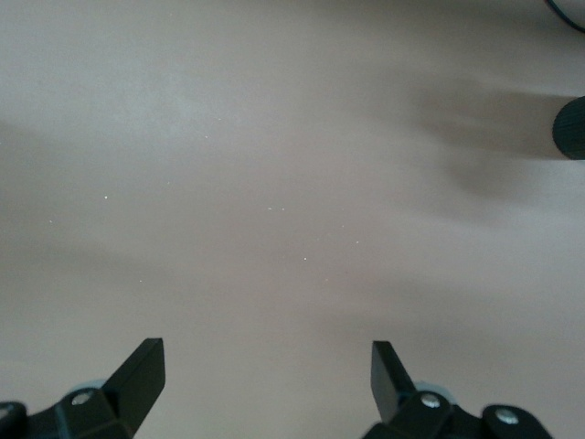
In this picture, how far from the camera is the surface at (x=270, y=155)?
56 centimetres

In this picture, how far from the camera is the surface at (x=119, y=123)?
55 centimetres

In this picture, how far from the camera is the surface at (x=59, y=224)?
57 centimetres

